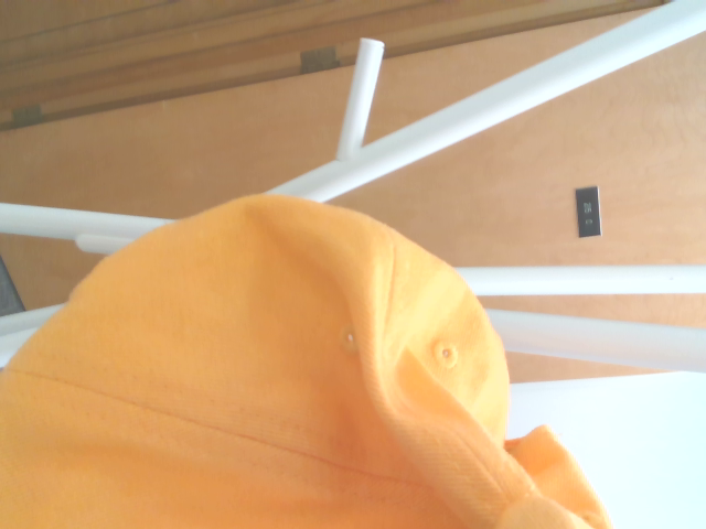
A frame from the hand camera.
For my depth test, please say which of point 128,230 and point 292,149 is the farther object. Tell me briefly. When point 128,230 and point 292,149 are compared by camera distance, the farther is point 292,149.
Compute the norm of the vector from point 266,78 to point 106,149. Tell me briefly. Between point 266,78 and point 106,149, the distance is 0.43 meters.
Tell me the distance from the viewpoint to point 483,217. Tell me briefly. The range from the camera to point 483,217 is 1.63 meters.
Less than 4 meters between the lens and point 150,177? Yes.
